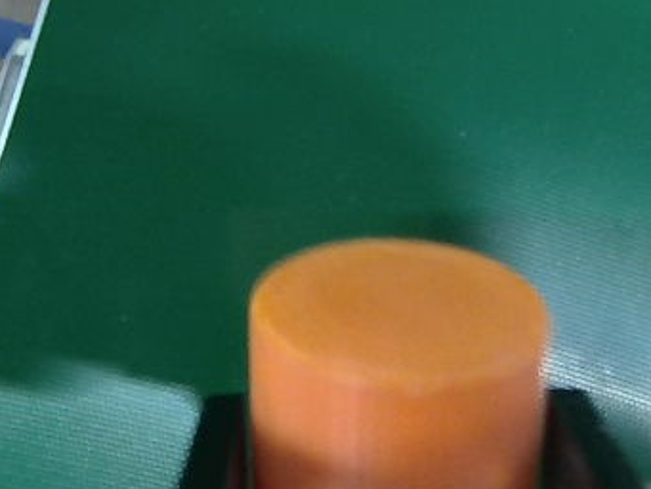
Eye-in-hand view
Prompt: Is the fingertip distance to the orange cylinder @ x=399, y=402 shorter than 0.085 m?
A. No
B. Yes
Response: B. Yes

